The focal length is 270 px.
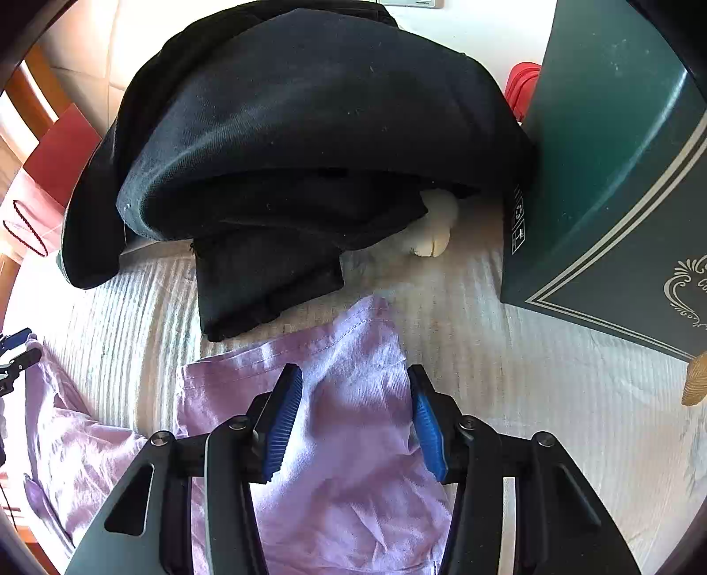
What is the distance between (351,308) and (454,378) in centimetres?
5.9

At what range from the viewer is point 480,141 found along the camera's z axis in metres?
0.083

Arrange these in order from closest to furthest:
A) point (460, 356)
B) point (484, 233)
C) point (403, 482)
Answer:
point (403, 482)
point (460, 356)
point (484, 233)

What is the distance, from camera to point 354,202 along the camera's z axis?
0.305 feet

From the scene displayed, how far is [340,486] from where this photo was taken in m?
0.097

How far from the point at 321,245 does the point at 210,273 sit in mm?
61

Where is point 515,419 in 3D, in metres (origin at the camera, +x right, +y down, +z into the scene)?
(0.078, 0.056, 0.105)

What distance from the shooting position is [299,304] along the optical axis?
5.34 inches

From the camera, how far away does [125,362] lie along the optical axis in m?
0.135

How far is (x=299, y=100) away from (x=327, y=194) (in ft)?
0.113

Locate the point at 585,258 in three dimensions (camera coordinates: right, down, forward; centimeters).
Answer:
(8.6, -1.6, 7.2)

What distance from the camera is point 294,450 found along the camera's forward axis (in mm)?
104

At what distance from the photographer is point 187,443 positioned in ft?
0.213

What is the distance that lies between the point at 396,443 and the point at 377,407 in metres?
0.018

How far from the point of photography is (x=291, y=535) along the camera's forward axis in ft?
0.293

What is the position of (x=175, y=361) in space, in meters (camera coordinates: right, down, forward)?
(-0.103, 0.034, 0.132)

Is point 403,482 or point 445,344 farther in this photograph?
point 445,344

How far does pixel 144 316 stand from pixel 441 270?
0.188 m

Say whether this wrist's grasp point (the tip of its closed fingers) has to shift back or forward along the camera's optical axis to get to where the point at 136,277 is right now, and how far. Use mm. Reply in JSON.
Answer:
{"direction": "forward", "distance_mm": 29}

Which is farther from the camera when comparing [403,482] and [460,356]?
[460,356]

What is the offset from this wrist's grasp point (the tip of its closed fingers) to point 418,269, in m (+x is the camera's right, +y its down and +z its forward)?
(0.032, -0.054, 0.007)

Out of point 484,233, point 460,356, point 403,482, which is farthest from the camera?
point 484,233

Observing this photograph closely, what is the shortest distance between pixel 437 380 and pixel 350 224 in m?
0.077

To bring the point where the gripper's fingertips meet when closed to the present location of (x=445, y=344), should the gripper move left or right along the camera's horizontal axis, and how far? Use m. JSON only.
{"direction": "right", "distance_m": 0.043}

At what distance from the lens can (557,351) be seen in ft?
0.369

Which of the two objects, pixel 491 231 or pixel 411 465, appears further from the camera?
pixel 491 231

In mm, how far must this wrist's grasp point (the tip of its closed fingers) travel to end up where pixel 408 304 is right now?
45
